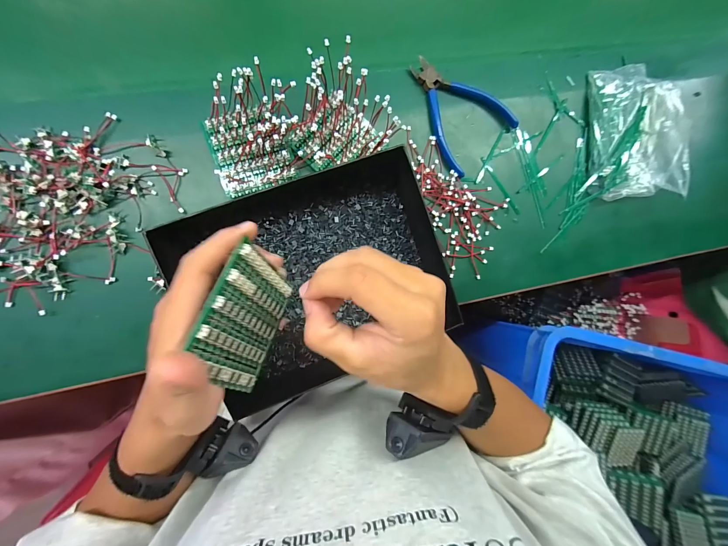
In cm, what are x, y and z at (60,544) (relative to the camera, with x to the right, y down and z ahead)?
(-21.3, 19.0, 21.6)

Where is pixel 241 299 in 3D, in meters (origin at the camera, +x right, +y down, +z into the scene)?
(-0.081, 0.018, 0.203)

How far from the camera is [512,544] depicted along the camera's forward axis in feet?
0.62

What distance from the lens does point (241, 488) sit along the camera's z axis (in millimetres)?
227

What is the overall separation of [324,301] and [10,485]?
76.1cm

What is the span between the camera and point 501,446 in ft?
0.96

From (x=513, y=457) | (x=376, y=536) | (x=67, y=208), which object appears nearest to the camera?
(x=376, y=536)

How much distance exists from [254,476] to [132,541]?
10.1cm

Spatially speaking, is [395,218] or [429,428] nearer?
[429,428]

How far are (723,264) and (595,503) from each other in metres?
0.92

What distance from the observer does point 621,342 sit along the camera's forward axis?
473 mm

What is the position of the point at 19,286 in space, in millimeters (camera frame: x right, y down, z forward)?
(-344, 13, 307)

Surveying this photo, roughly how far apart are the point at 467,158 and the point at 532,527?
37.1 cm

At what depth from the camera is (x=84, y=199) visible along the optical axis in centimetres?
31.9

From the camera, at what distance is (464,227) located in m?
0.39

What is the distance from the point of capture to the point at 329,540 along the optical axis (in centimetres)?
18.7

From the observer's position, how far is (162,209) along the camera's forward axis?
1.095ft

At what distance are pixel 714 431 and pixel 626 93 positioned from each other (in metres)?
0.75

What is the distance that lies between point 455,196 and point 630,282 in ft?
3.62

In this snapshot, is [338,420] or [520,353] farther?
[520,353]

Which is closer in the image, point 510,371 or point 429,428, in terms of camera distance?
point 429,428

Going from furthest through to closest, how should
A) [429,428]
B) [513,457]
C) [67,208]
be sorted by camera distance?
[67,208] → [513,457] → [429,428]

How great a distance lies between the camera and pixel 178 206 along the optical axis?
33.4 centimetres
